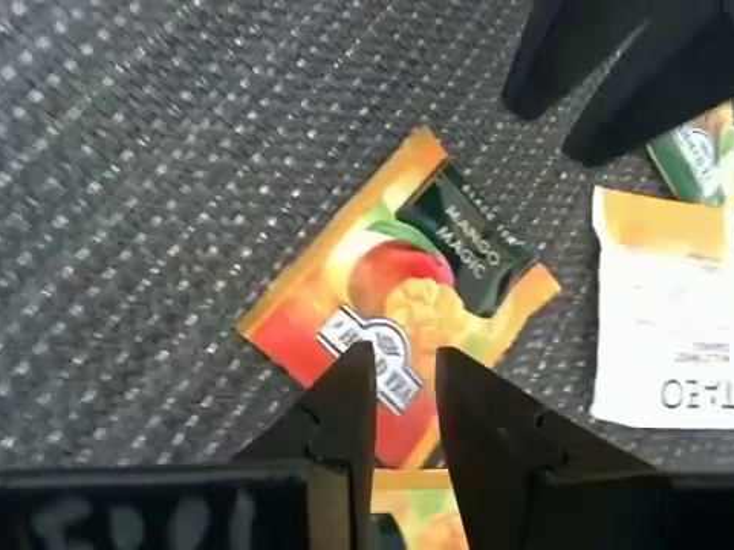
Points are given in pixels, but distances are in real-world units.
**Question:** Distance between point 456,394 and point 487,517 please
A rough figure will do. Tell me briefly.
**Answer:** Around 0.02 meters, point to point.

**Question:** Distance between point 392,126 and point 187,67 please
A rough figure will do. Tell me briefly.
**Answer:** Around 0.06 meters, point to point.

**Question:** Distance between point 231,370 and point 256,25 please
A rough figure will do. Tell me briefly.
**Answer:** Around 0.09 meters, point to point.

